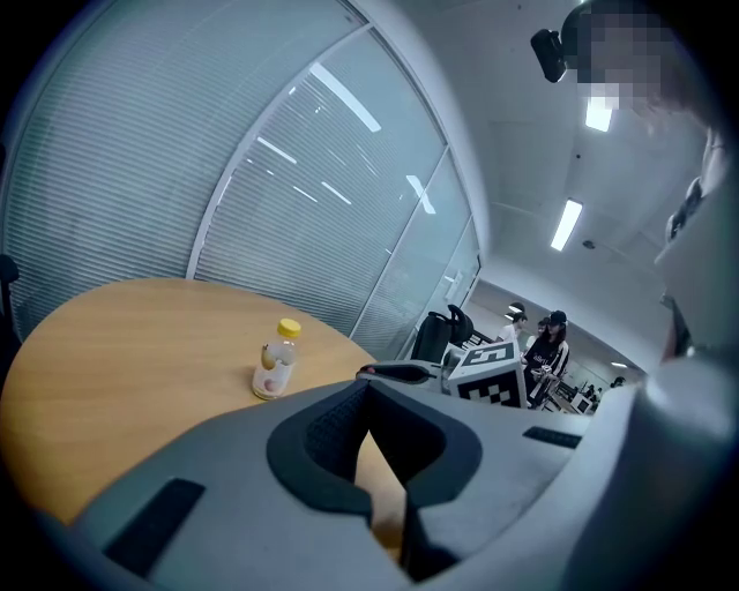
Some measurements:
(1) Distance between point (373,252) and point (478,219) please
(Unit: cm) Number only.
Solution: 201.7
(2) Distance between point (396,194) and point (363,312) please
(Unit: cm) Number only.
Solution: 90.4
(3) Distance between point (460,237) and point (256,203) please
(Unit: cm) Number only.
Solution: 219.5
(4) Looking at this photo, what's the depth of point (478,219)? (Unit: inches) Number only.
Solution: 85.7
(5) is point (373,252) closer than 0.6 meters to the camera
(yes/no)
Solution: no
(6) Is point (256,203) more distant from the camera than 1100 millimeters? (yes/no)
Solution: no
